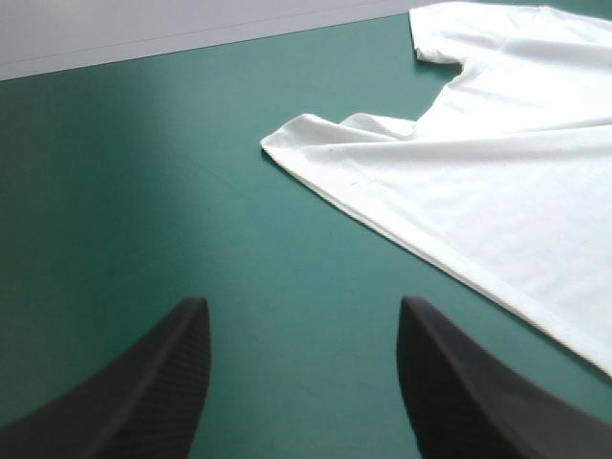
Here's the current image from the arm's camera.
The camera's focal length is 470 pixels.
If the end effector travels 10 inches straight along where it's pointed, does it stop short of the T-shirt @ (497, 190)? Return a boolean.
=> true
Find the left/right offset of the T-shirt @ (497, 190) relative to the tips of the gripper.
=> right by 7.7 inches
